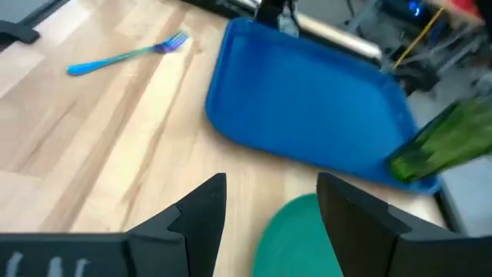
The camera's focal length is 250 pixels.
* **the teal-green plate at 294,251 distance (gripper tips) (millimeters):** 221
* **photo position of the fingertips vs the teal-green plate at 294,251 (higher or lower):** higher
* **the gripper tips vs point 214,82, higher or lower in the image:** lower
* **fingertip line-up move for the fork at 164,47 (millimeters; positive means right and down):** (-151, -56)
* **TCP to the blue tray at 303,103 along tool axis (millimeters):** 366
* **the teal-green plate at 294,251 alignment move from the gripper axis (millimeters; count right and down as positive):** (46, 170)
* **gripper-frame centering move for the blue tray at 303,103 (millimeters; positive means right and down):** (95, 43)
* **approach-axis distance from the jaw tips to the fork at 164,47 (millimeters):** 357
